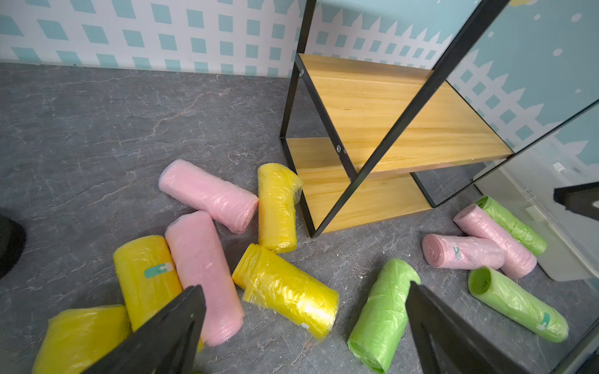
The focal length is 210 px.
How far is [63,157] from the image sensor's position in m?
0.310

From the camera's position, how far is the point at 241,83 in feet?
1.667

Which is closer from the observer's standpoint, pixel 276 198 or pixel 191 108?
pixel 276 198

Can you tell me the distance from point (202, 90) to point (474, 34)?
1.585ft

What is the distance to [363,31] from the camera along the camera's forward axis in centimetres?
58.2

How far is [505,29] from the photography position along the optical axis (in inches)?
23.42

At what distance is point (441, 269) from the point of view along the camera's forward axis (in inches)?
14.98

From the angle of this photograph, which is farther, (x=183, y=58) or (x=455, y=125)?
(x=183, y=58)

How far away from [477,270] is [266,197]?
0.393m

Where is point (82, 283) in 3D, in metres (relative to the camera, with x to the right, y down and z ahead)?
(-0.255, 0.111, 0.242)

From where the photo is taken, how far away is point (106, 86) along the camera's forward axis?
0.398 metres

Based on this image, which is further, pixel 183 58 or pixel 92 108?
pixel 183 58

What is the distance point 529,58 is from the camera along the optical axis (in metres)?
0.557

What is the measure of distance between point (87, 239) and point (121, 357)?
30.0 centimetres

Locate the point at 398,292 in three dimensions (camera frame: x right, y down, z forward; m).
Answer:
(0.134, 0.146, 0.293)

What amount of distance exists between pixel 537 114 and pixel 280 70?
2.294 ft

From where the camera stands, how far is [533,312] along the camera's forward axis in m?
0.330

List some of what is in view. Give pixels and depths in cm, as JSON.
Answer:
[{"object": "yellow roll", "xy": [284, 291], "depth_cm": 25.2}]
